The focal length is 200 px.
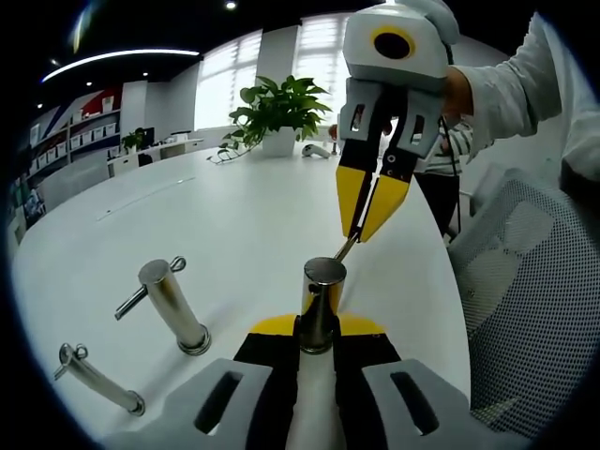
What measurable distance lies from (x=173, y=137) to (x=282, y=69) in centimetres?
227.5

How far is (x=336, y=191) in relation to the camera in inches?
16.21

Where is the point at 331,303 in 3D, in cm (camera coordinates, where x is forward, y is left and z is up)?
(9.0, -0.9, -3.5)

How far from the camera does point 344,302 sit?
15.4 centimetres

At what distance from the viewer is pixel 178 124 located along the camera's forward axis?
11.057 ft

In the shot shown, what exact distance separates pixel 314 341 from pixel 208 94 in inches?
171.94

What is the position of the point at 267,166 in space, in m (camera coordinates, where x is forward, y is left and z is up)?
(0.594, 0.144, 0.199)

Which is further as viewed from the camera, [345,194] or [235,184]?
[235,184]

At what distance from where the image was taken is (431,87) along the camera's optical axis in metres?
0.097

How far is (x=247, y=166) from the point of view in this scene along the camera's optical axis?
0.588 m

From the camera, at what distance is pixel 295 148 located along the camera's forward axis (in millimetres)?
1075

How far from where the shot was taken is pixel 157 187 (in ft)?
1.273

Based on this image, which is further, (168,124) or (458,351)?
(168,124)

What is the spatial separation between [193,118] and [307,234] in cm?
451.4

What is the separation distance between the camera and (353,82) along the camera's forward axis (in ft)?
0.413

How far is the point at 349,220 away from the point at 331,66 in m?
2.740

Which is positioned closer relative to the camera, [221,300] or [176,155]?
[221,300]

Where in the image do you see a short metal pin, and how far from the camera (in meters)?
(322, 293), 0.086 meters
